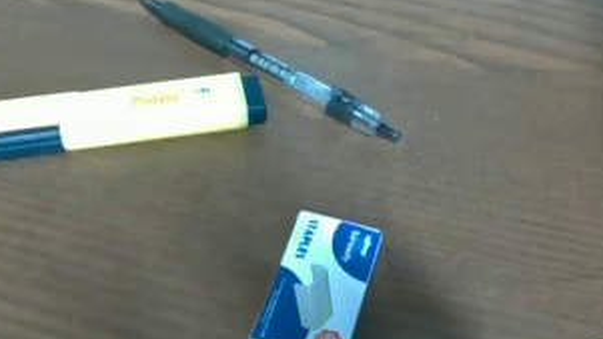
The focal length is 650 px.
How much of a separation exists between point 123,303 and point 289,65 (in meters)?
0.133

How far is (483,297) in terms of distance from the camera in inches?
9.31

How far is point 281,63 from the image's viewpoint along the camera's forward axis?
293mm

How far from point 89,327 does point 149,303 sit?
0.070ft

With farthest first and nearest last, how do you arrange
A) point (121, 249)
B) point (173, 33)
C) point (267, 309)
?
point (173, 33), point (121, 249), point (267, 309)

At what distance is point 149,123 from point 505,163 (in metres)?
0.147

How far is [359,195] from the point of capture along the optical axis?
259mm

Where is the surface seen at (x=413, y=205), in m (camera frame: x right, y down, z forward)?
(0.044, 0.014, 0.258)

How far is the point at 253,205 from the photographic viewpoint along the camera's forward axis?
0.831 feet

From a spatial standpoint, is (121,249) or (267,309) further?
(121,249)

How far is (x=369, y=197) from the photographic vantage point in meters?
0.259

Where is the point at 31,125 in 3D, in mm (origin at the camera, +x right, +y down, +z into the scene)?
(-107, -17, 251)

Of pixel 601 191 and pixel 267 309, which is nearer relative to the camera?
pixel 267 309

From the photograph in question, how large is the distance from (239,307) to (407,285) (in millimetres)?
61

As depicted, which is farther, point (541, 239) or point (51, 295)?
point (541, 239)

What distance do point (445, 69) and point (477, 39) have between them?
2.9 centimetres

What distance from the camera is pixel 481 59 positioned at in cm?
31.1

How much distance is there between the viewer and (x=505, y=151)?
27.7 cm

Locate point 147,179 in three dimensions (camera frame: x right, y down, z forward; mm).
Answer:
(-62, 4, 257)

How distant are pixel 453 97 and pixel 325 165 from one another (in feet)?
0.234

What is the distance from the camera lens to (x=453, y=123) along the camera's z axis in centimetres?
28.5

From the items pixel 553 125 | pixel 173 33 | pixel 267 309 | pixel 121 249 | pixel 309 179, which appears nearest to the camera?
pixel 267 309

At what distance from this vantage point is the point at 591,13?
1.104 feet
